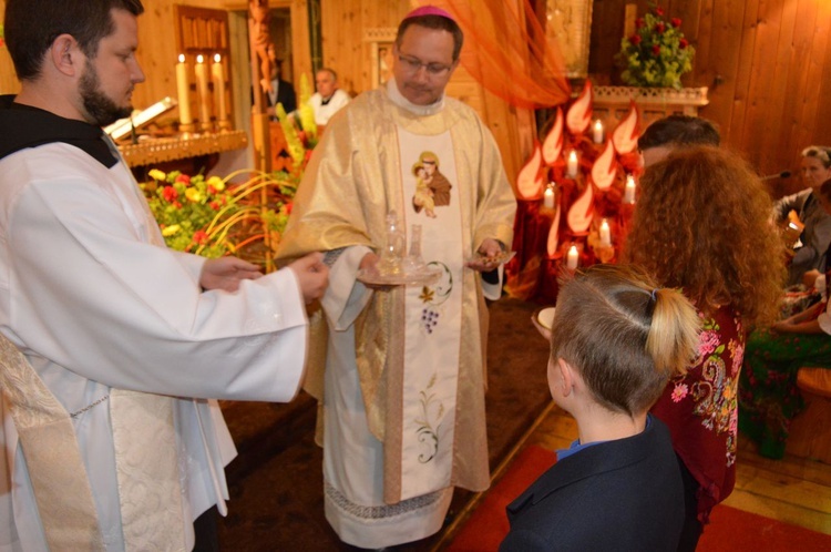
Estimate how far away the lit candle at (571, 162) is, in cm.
509.4
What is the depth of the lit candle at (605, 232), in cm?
477.3
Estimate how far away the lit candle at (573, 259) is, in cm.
474.0
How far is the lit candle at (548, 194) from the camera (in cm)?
502.7
